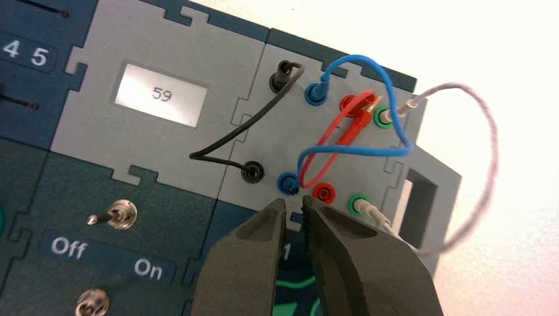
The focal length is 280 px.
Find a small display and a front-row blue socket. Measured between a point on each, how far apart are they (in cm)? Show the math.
Small display: pixel (154, 93), depth ~ 16.7 cm
Front-row blue socket: pixel (288, 180), depth ~ 17.1 cm
Difference in the image plane ~ 9.6 cm
Depth difference = 17.1 - 16.7 = 0.4 cm
Distance = sqrt(difference in the image plane**2 + depth difference**2) = sqrt(9.6**2 + 0.4**2) = 9.6 cm
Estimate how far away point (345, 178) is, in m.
0.176
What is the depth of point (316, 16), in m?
0.179
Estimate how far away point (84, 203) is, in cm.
16.2
